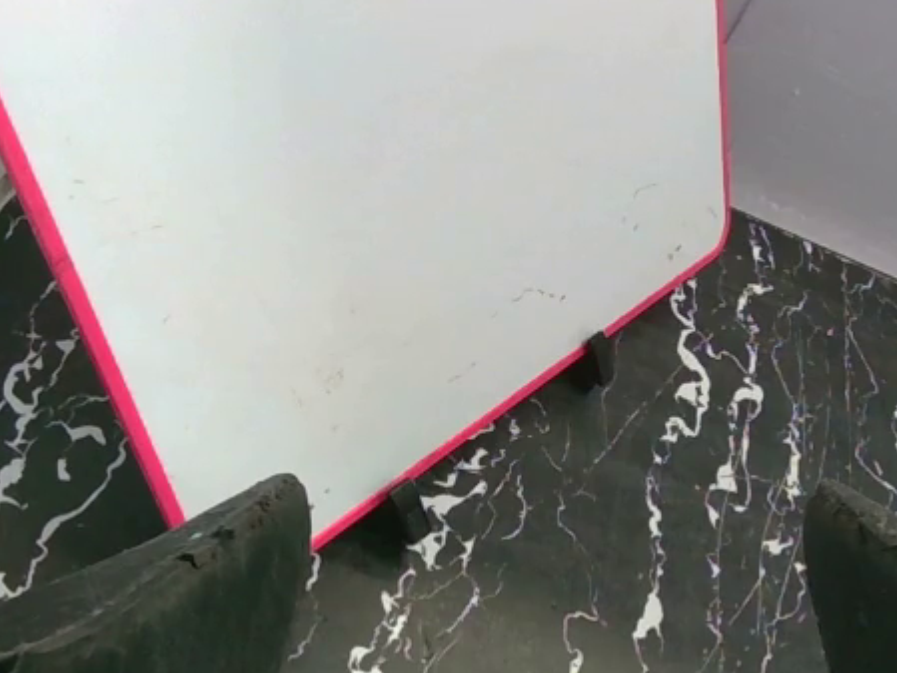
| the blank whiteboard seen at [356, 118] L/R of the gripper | Left. |
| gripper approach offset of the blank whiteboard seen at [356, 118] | 0.22 m. |
